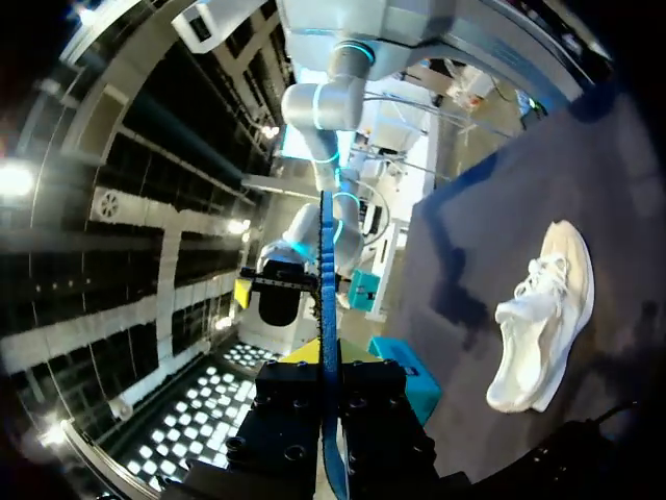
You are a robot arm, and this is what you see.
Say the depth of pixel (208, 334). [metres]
6.023m
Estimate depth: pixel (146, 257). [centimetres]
334.7cm
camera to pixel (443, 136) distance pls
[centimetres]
237.0cm
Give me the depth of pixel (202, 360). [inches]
233.3in
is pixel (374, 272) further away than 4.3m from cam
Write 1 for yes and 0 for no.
0
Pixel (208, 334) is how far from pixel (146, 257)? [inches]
145.2in
